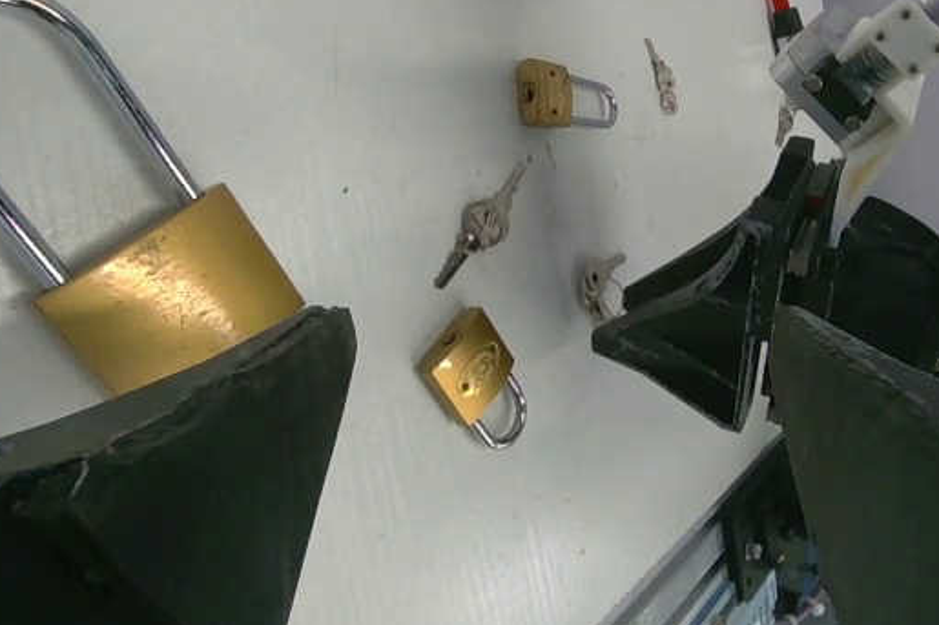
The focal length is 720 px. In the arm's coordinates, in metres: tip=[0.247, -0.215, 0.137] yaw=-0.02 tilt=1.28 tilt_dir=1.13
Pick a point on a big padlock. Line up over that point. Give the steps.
Big padlock: pixel (197, 283)
Going straight down, the gripper lands at: (249, 335)
Error right in the image ≈ -0.026 m
Error up in the image ≈ 0.012 m
Image right, in the arm's axes = (cos(yaw), sin(yaw)) = (cos(-0.02), sin(-0.02)) = (1.000, -0.020)
Image up, in the arm's axes = (-sin(yaw), cos(yaw)) = (0.020, 1.000)
Move = error right × image right + error up × image up = -0.026 × (1.000, -0.020) + 0.012 × (0.020, 1.000) = (-0.026, 0.013) m
Target = tip + move = (0.247, -0.215) + (-0.026, 0.013) = (0.221, -0.202) m
Length of the move = √((-0.026)² + 0.013²) = 0.029 m
Already lined up (within 0.02 m)? 0.029 ≥ 0.02, so no
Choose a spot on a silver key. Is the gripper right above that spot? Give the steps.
Silver key: pixel (485, 217)
Going straight down, the gripper lands at: (249, 335)
Error right in the image ≈ 0.097 m
Error up in the image ≈ 0.053 m
Image right, in the arm's axes = (cos(yaw), sin(yaw)) = (cos(-0.02), sin(-0.02)) = (1.000, -0.020)
Image up, in the arm's axes = (-sin(yaw), cos(yaw)) = (0.020, 1.000)
Move = error right × image right + error up × image up = 0.097 × (1.000, -0.020) + 0.053 × (0.020, 1.000) = (0.098, 0.051) m
Target = tip + move = (0.247, -0.215) + (0.098, 0.051) = (0.345, -0.164) m
Length of the move = √(0.098² + 0.051²) = 0.110 m
Lined up (within 0.02 m)? 0.110 ≥ 0.02, so no
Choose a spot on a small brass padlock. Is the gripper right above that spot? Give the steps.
Small brass padlock: pixel (465, 368)
Going straight down, the gripper lands at: (249, 335)
Error right in the image ≈ 0.083 m
Error up in the image ≈ -0.009 m
Image right, in the arm's axes = (cos(yaw), sin(yaw)) = (cos(-0.02), sin(-0.02)) = (1.000, -0.020)
Image up, in the arm's axes = (-sin(yaw), cos(yaw)) = (0.020, 1.000)
Move = error right × image right + error up × image up = 0.083 × (1.000, -0.020) + (-0.009) × (0.020, 1.000) = (0.083, -0.011) m
Target = tip + move = (0.247, -0.215) + (0.083, -0.011) = (0.330, -0.226) m
Length of the move = √(0.083² + (-0.011)²) = 0.084 m
Lined up (within 0.02 m)? 0.084 ≥ 0.02, so no
